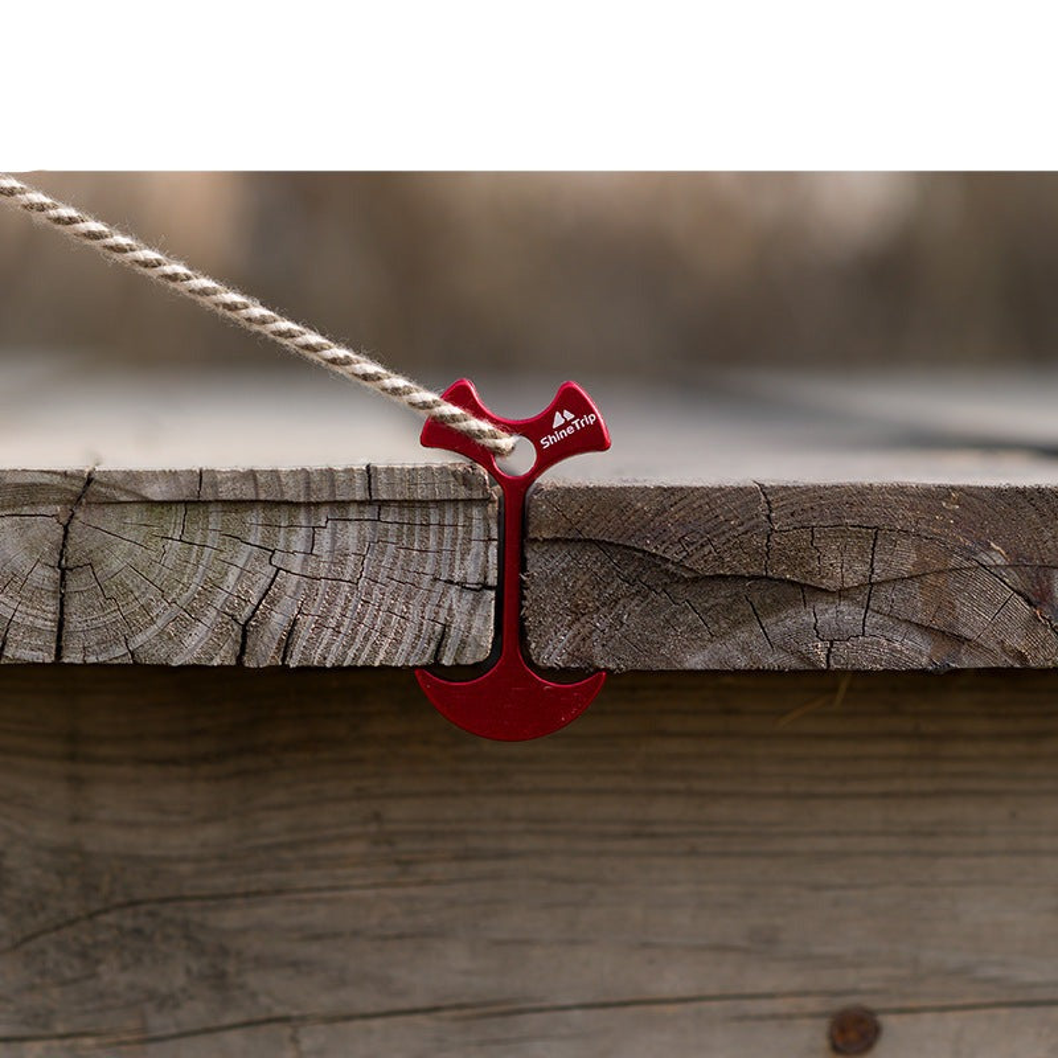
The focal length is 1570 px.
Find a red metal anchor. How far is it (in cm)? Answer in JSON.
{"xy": [511, 675], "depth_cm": 28.6}
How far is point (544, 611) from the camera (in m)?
0.276
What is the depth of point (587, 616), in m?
0.276
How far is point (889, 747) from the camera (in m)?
0.349
